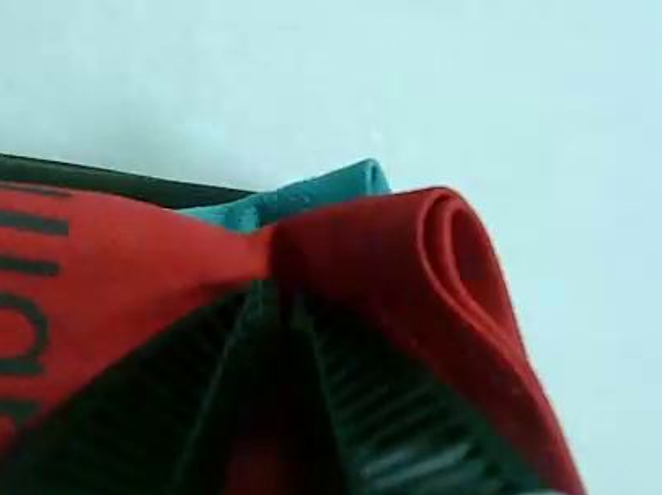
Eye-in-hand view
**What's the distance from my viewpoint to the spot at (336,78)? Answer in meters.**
0.215 m

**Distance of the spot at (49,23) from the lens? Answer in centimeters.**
18.6 cm

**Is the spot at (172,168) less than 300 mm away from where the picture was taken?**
yes

